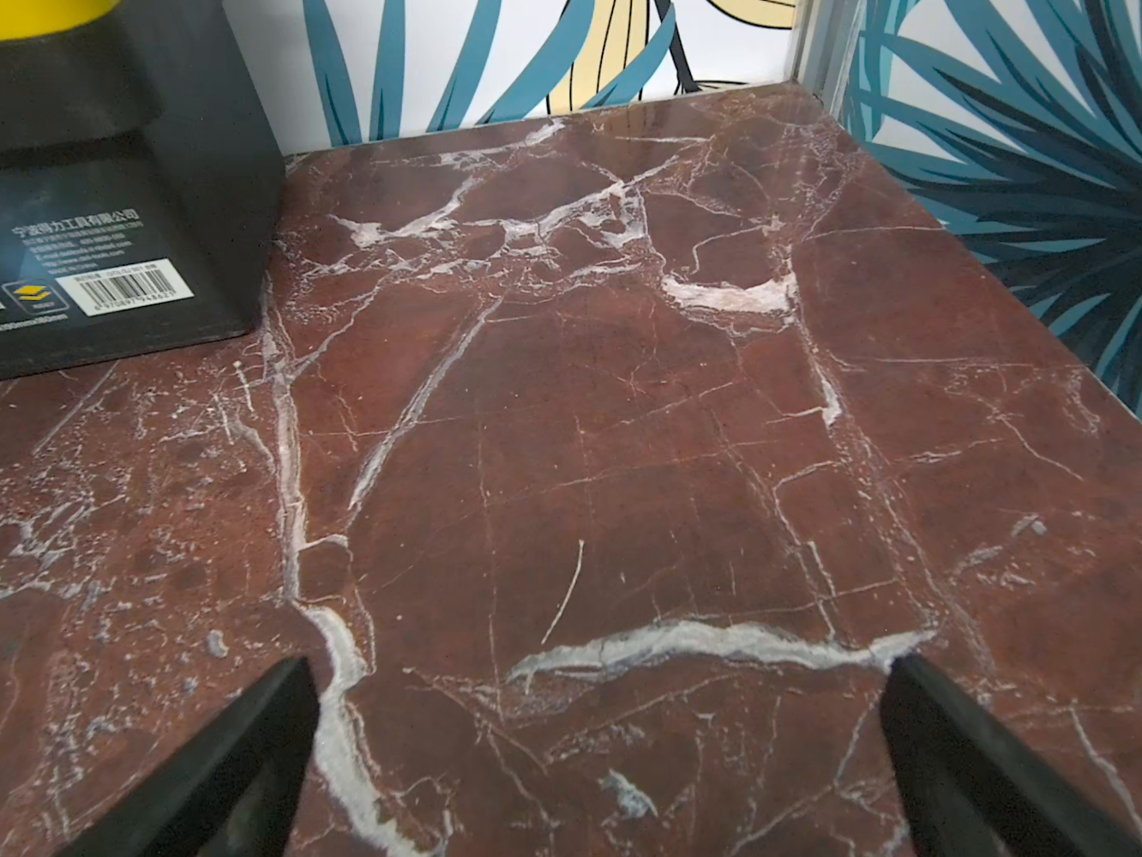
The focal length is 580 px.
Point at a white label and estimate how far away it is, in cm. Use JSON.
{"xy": [149, 283], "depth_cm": 23.6}
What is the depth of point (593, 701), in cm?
17.2
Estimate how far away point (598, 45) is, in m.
0.418
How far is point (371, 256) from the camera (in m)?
0.307
